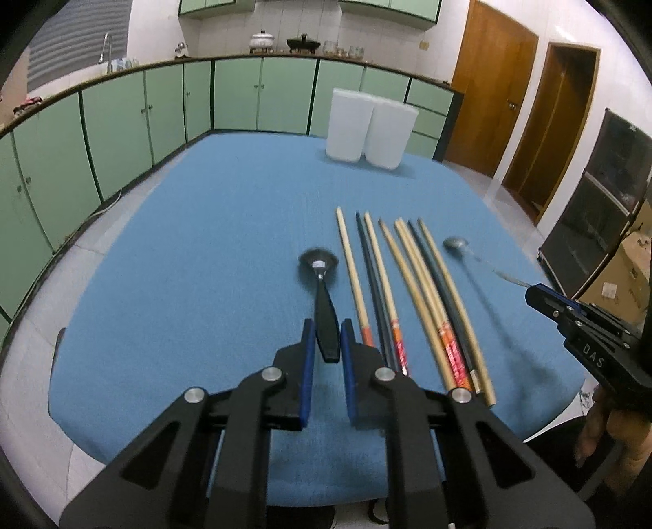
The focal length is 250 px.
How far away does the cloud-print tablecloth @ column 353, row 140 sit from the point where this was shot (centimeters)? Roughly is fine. no cloud-print tablecloth visible
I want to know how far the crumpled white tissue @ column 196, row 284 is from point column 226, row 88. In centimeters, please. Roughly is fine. crumpled white tissue not found
